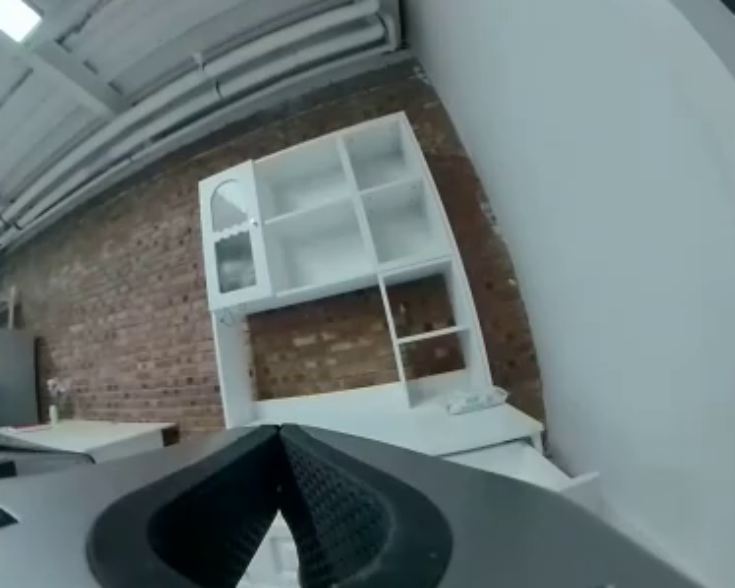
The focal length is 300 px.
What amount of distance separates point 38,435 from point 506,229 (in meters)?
2.558

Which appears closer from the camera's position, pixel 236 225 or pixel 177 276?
pixel 236 225

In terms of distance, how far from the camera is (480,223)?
1.415 meters

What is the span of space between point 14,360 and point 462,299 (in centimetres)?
304.8

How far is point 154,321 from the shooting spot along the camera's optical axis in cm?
146.6

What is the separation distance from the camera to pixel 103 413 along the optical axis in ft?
4.600

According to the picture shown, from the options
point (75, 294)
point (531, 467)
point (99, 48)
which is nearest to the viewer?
point (531, 467)

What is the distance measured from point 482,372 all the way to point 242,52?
180.1cm

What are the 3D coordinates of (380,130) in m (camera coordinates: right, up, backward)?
(0.082, 0.714, -1.234)

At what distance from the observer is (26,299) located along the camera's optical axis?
5.234 feet

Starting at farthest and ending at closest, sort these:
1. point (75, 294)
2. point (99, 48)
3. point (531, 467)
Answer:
point (75, 294), point (99, 48), point (531, 467)

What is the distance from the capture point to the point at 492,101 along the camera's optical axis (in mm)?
1045

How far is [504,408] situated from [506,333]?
0.547 m

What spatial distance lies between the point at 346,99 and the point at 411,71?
43.6 cm

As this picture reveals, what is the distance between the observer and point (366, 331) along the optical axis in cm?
137.7

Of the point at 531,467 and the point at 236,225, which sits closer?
the point at 531,467

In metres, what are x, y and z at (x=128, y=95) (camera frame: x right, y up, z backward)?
(-1.562, 1.400, -1.367)

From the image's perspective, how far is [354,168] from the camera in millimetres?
1406

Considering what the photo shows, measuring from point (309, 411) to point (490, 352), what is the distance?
832mm

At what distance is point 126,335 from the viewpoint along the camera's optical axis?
4.812 ft

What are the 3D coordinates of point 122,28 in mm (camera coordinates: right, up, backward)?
(-1292, 1560, -957)

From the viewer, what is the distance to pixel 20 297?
160.9 cm

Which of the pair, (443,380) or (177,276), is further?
(177,276)
